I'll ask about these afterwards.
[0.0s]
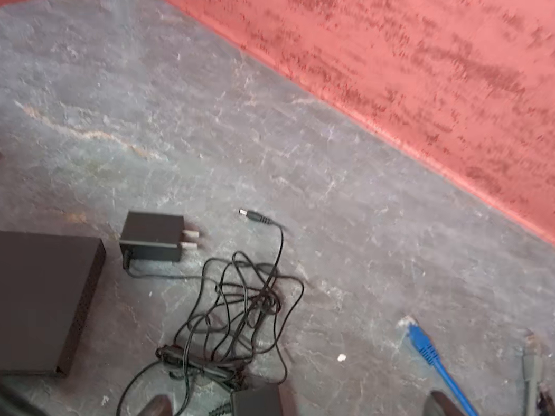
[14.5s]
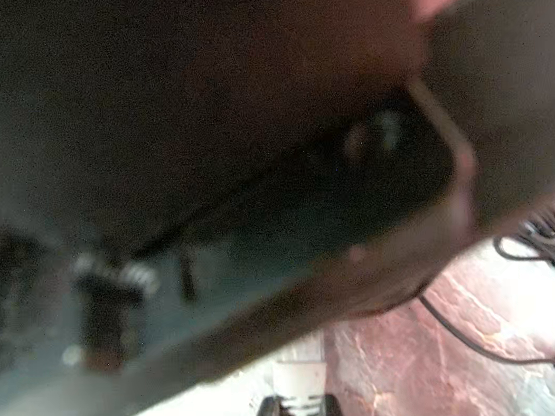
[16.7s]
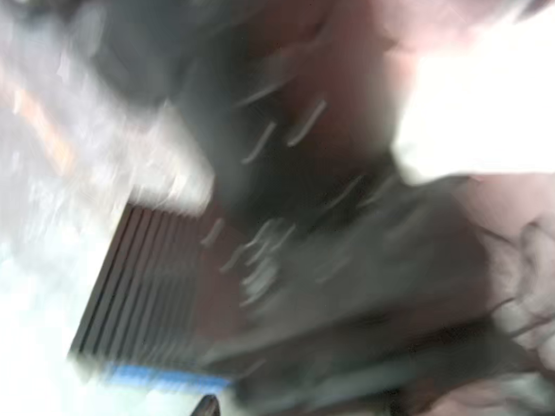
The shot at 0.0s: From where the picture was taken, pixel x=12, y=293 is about 27.0 cm away.
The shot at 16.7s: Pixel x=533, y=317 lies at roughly 20.3 cm from the camera.
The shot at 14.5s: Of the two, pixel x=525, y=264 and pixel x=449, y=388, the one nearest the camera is pixel x=449, y=388.
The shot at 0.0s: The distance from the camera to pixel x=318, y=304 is 32.9 cm.
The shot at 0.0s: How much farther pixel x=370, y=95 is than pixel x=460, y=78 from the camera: 9.1 cm.
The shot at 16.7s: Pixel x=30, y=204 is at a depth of 17.1 cm.
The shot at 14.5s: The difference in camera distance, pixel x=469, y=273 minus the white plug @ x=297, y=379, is 4.4 cm.
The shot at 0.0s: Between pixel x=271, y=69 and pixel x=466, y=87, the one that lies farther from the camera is pixel x=271, y=69.
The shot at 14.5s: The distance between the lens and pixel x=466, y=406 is 11.6 cm.
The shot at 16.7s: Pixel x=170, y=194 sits 18.8 cm from the camera.
